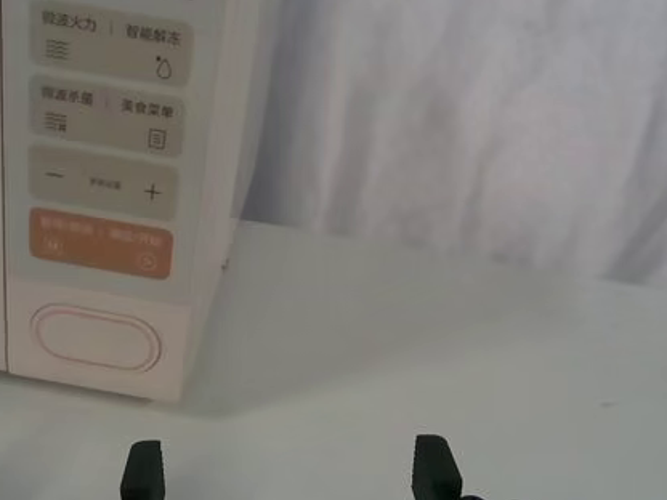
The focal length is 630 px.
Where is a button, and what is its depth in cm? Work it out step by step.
Location: (97, 340)
Edge pixels: (32, 327), (160, 349)
Size in the image = √((160 − 32)² + (349 − 327)²) = 130 px
True size ≈ 5.6 cm
Distance = focal length × true size ÷ size in the image = 630 × 5.6 ÷ 130 = 27.1 cm
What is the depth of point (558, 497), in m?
0.29
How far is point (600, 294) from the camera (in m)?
0.50
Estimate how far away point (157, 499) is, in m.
0.16
